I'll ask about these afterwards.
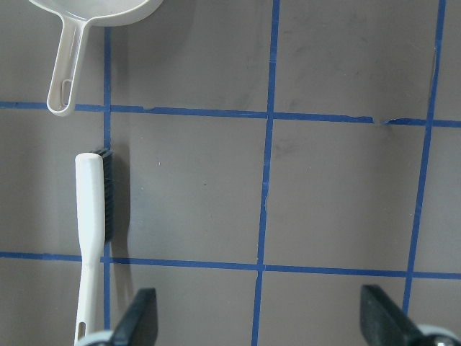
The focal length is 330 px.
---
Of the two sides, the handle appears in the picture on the left.
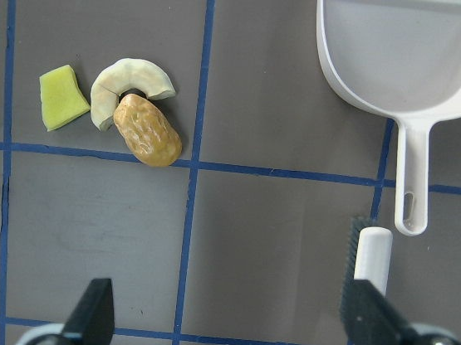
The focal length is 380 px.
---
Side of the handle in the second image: right.
